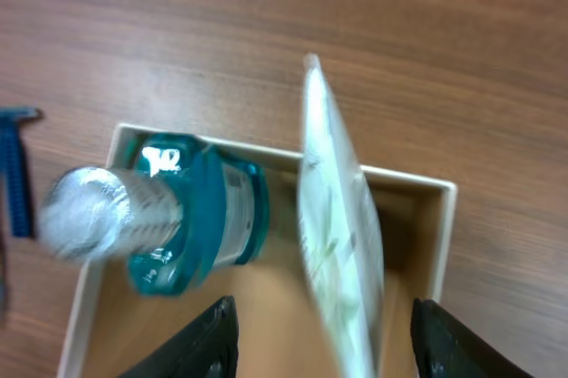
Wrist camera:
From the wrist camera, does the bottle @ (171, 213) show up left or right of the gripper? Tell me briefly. I'm going with left.
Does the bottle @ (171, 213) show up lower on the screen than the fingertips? No.
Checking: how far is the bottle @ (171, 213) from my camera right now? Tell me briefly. Close to 13.2 centimeters.
